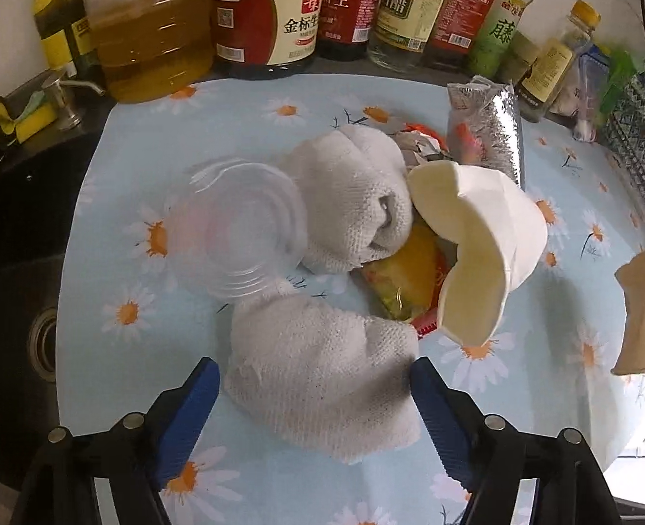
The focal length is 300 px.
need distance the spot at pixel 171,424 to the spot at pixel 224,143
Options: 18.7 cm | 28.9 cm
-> 18.7 cm
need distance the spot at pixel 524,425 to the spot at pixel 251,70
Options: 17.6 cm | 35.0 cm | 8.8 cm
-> 35.0 cm
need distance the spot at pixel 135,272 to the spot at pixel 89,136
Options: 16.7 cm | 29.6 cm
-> 16.7 cm
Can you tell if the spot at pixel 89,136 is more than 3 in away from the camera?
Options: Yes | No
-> Yes
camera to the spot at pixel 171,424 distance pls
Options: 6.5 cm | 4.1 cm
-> 6.5 cm
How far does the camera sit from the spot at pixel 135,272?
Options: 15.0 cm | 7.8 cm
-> 15.0 cm
